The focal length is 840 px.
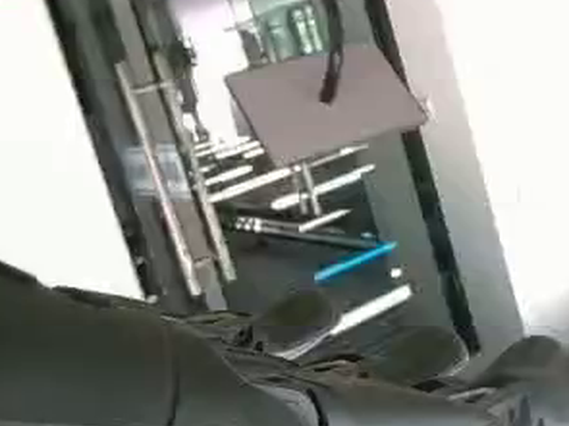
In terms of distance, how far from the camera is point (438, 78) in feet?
12.45

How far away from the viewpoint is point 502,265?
3.86 m

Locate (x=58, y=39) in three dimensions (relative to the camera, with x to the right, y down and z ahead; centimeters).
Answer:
(-83.1, -66.0, 329.8)

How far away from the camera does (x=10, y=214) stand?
3.25 m

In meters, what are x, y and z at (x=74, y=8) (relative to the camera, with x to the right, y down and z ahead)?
(-0.788, -0.790, 3.338)

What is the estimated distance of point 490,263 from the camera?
12.959ft

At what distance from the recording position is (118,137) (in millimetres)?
3449

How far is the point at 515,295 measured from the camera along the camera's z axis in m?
3.87

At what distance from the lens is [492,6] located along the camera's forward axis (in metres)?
3.70

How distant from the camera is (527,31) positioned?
3.79 metres

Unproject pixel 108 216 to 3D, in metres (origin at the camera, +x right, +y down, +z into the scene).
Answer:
(-0.658, 0.008, 3.415)

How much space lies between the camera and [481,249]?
397.3cm
